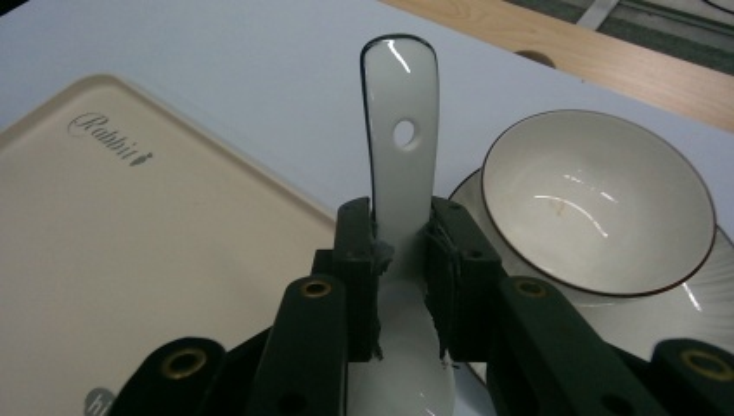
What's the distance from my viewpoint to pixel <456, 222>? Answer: 9.1 centimeters
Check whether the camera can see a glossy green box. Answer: no
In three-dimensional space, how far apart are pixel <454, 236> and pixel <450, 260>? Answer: 0.7 centimeters
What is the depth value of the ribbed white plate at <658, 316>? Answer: 22.9 centimeters
